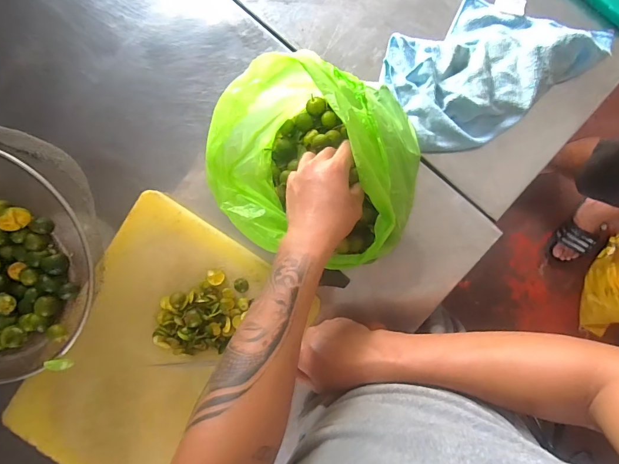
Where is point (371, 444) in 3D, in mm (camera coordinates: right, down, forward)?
(52, 175, 299)

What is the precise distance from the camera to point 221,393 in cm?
31.2

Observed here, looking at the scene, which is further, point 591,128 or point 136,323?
point 591,128

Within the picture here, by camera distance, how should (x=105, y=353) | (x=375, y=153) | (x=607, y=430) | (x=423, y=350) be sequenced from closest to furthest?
1. (x=607, y=430)
2. (x=423, y=350)
3. (x=375, y=153)
4. (x=105, y=353)

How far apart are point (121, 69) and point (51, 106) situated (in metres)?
0.12

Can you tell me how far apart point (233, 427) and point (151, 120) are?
0.45m

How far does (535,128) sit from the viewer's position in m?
0.49

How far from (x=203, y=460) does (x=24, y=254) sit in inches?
15.80

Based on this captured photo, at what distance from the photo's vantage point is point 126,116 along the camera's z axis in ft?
1.90

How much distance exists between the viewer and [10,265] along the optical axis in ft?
1.72

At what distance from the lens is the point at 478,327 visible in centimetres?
125.5

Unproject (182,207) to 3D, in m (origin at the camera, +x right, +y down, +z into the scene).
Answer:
(-0.177, -0.035, 0.546)

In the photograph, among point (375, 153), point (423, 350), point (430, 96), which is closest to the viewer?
point (423, 350)

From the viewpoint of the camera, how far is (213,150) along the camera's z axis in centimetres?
46.8

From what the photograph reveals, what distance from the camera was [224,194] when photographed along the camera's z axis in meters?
0.47

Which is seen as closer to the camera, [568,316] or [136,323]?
[136,323]

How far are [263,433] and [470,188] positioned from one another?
407 mm

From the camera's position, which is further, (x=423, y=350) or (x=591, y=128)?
(x=591, y=128)

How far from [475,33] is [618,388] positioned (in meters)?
0.46

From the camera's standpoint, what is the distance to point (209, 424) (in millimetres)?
297

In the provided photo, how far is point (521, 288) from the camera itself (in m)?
1.23

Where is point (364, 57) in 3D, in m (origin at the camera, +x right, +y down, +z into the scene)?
(0.080, -0.251, 0.526)

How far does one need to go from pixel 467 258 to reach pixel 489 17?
33.8cm
